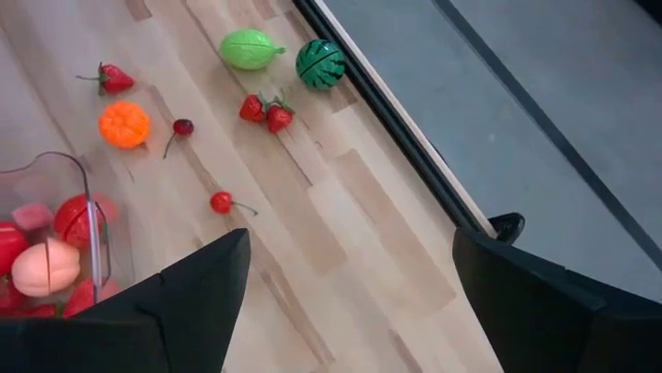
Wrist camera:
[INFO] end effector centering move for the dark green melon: Left by 21 millimeters and up by 54 millimeters.
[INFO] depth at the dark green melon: 408 millimeters.
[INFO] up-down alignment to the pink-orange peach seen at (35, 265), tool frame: Down by 123 millimeters.
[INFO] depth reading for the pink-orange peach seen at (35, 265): 311 millimeters.
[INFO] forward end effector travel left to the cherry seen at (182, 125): 304 millimeters.
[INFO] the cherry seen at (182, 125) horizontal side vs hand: Left.
